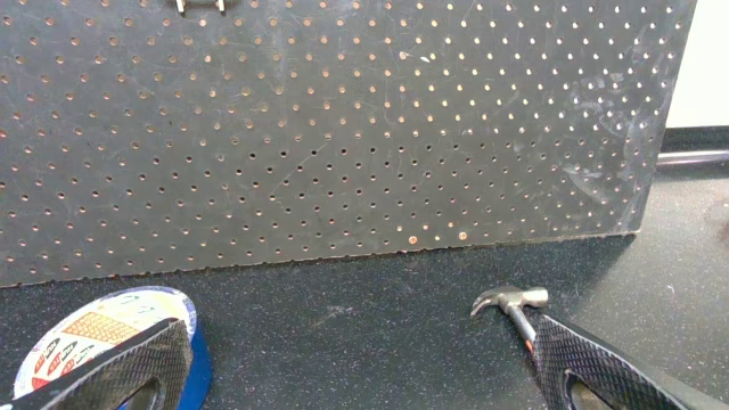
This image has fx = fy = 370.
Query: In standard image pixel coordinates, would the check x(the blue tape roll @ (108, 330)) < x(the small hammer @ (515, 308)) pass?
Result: yes
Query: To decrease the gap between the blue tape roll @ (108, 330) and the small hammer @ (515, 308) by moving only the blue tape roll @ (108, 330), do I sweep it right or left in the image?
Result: right
